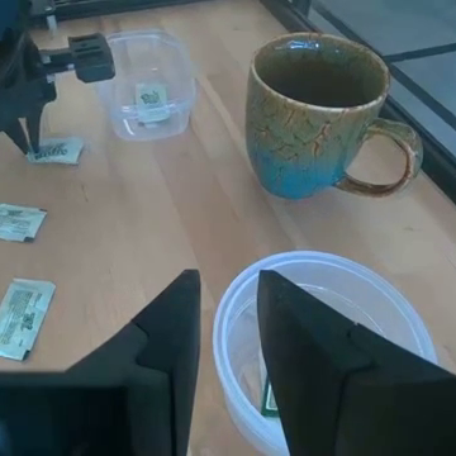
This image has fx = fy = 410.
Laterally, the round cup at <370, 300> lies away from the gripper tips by 90 millimeters to the right.
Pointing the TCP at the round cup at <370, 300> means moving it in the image down.
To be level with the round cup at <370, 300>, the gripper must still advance 102 millimeters.
